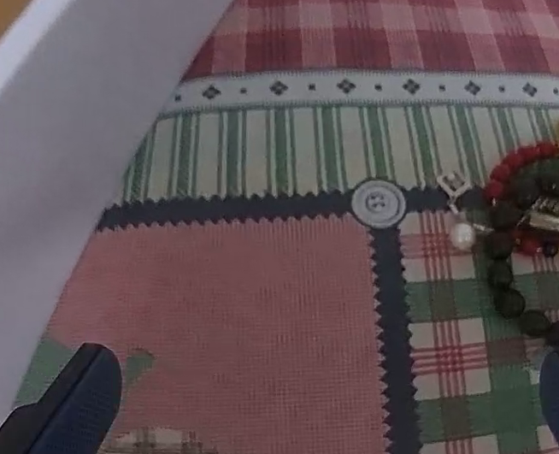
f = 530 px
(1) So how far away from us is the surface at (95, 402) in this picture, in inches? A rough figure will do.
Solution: 4
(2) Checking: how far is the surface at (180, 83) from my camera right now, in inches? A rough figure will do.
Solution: 10
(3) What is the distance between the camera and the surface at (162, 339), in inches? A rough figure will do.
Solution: 8
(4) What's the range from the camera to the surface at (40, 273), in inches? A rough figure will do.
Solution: 7
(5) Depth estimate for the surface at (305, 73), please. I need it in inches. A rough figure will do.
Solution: 10
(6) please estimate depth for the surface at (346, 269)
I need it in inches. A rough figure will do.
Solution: 8
